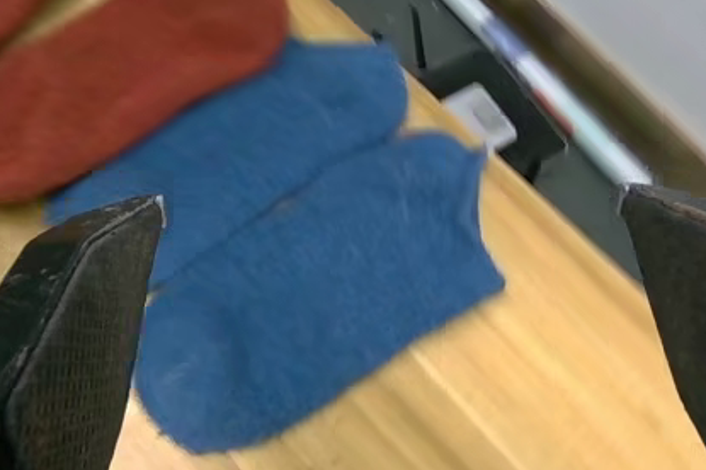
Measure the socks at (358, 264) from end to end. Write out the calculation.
Physical size ≈ 16.3 cm
Edges: (145, 406), (477, 187)
Size in pixels = √((477 − 145)² + (406 − 187)²) = 398 px
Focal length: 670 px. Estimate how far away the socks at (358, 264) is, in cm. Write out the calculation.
Distance = focal length × physical size / size in pixels = 670 × 16.3 / 398 = 27.4 cm
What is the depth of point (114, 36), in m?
0.317
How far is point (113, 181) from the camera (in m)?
0.280
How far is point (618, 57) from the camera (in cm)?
105.6
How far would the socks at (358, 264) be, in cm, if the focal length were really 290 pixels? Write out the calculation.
Distance = focal length × physical size / size in pixels = 290 × 16.3 / 398 = 11.9 cm
